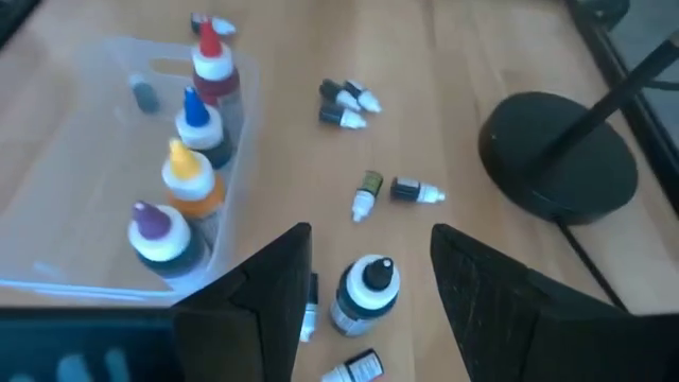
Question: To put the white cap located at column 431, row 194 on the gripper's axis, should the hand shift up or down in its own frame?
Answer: down

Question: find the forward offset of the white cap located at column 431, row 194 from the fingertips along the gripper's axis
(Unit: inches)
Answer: 7.7 inches

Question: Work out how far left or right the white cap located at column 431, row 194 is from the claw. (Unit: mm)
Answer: right by 73 millimeters

